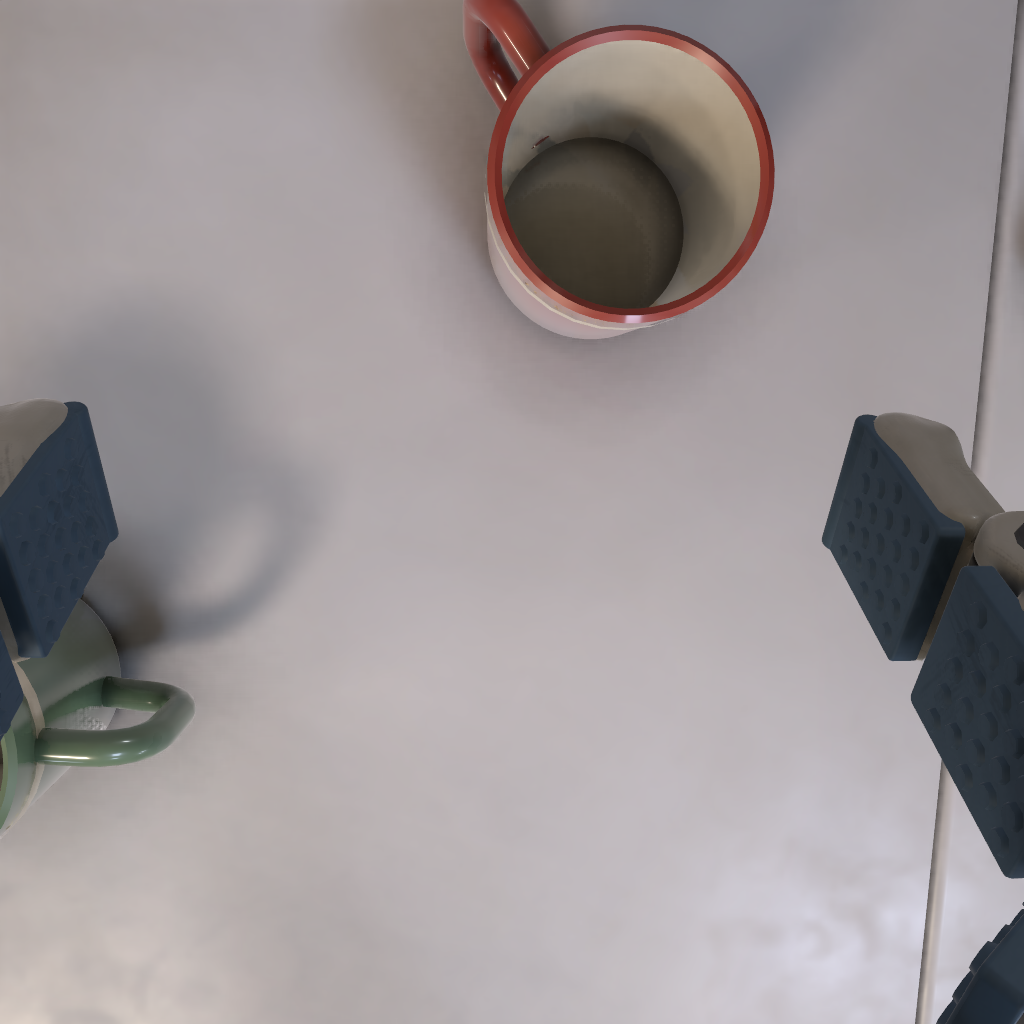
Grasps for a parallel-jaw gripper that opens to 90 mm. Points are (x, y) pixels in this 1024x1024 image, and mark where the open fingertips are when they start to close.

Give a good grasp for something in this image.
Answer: [[467, 238], [707, 268]]

